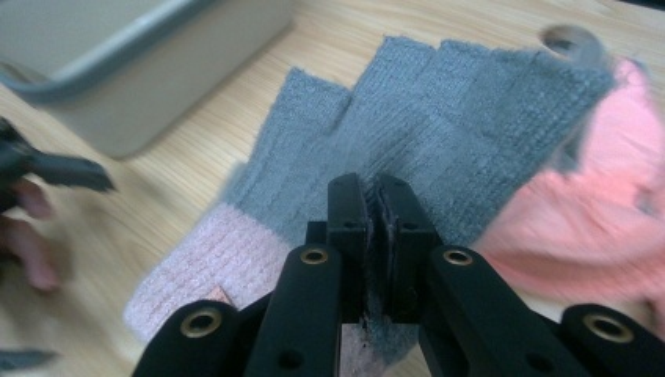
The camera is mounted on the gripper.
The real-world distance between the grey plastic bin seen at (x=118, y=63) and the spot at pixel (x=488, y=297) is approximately 274 mm.
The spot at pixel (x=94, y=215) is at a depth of 268 mm.
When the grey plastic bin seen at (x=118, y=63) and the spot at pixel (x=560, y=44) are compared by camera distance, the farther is the spot at pixel (x=560, y=44).
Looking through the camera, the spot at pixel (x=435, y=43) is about 343 mm away.
